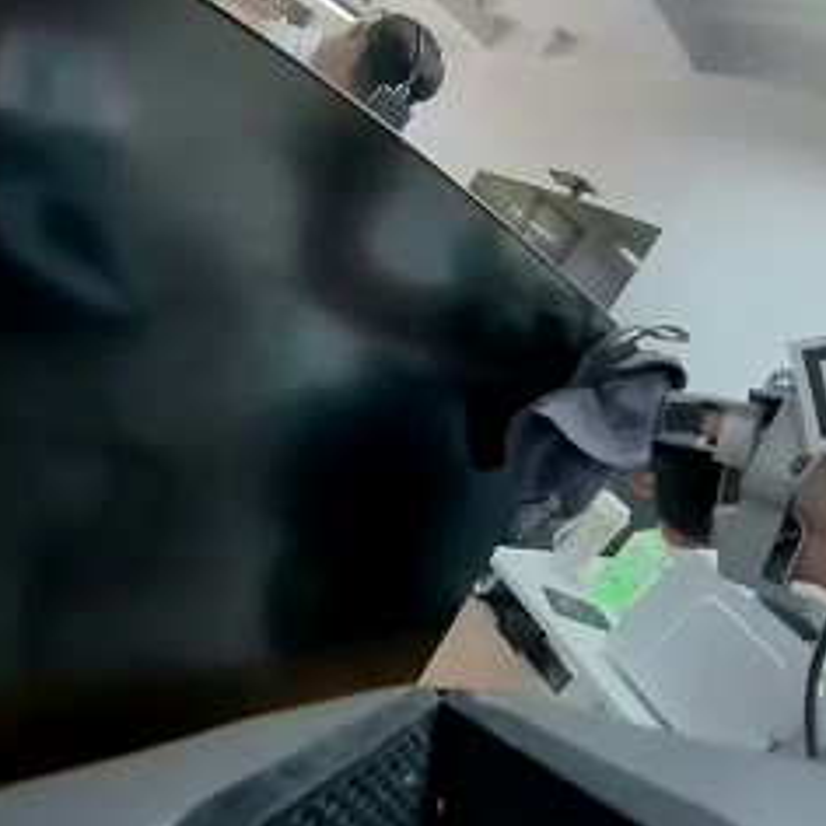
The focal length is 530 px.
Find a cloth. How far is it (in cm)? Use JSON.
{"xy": [593, 428], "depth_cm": 29.9}
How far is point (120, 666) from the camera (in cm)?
20.6
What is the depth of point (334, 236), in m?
0.185
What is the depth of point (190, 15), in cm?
12.4
